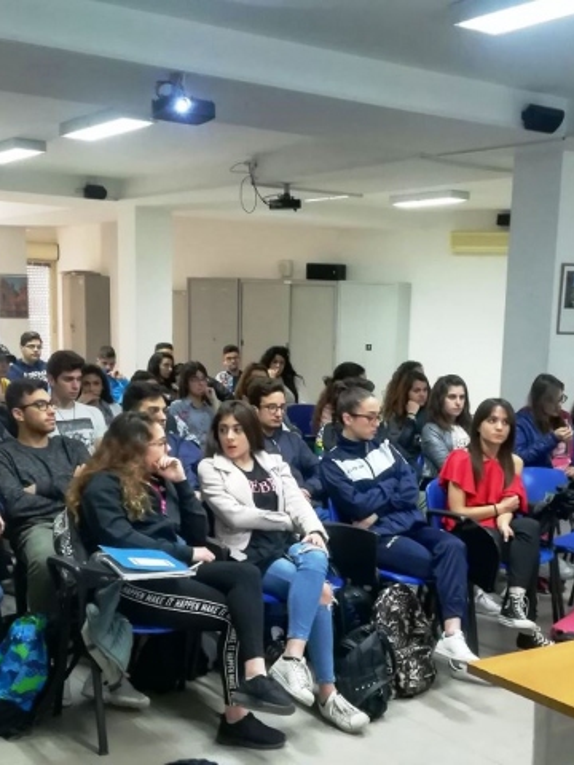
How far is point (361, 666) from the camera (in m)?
3.195
